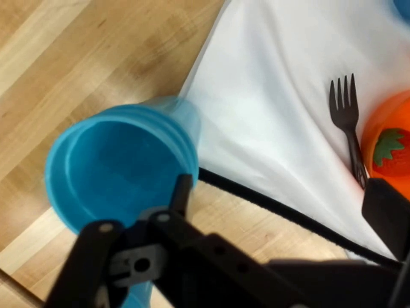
Operator: Please report the distance between the lens and the spot at 337,98. No need to be exact.
Robot: Around 0.28 m
Operator: Please report the distance between the lens and the white cloth at 257,103. No need to be exact.
Robot: Around 0.29 m
Operator: Please report the distance between the lens and the toy strawberry at 401,160. No need to be exact.
Robot: Around 0.26 m
Operator: Please report the distance between the lens and the dark fork at 345,114. No need to be exact.
Robot: Around 0.29 m
